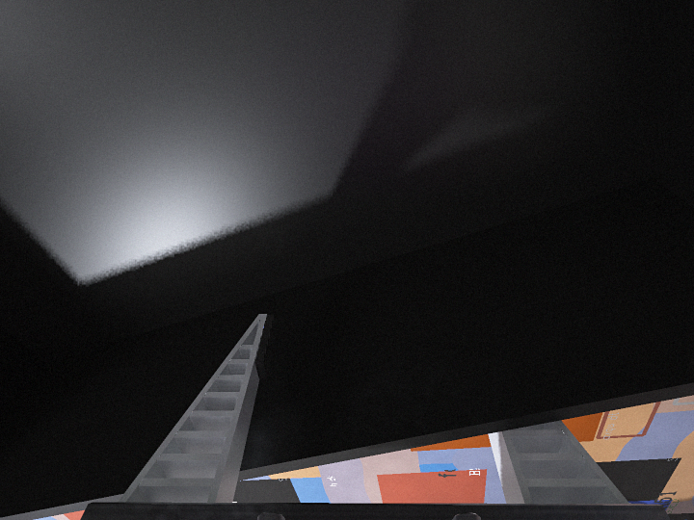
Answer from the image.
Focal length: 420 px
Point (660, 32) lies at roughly 11.0 centimetres from the camera.
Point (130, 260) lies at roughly 15.9 centimetres from the camera.
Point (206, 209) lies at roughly 14.6 centimetres from the camera.
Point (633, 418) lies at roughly 21.5 centimetres from the camera.
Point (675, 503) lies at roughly 26.6 centimetres from the camera.
